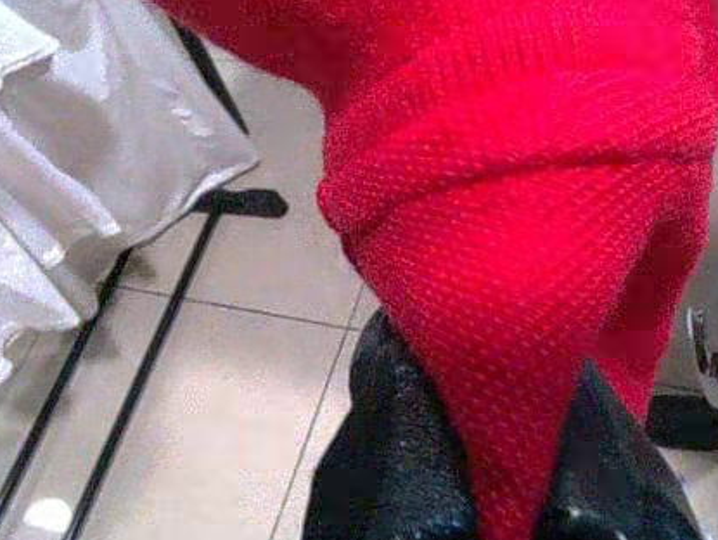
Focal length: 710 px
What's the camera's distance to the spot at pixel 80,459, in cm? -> 103.4cm
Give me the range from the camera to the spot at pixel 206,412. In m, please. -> 1.015m
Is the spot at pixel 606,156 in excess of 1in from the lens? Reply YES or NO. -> YES
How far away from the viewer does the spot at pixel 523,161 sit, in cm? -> 6.4cm
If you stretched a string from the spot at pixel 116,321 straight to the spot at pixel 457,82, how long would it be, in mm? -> 1141mm
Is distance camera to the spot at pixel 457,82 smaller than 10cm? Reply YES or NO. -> YES
